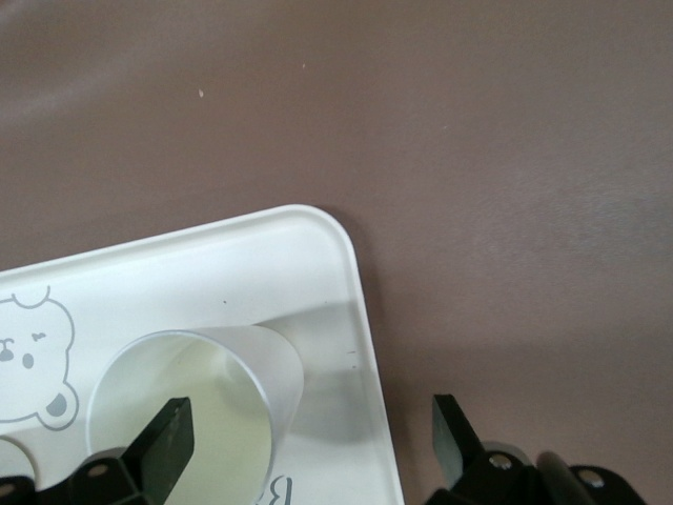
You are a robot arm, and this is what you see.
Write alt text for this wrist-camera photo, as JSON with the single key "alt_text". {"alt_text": "A white cup on a white tray with a cartoon bear drawing, on a brown surface, with two black gripper fingers at the bottom edge."}
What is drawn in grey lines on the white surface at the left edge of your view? A cartoon bear
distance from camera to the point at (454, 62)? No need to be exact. About 220 millimeters
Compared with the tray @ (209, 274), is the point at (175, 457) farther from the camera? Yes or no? No
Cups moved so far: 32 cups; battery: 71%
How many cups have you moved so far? 32 cups
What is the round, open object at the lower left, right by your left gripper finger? It is a white cup.
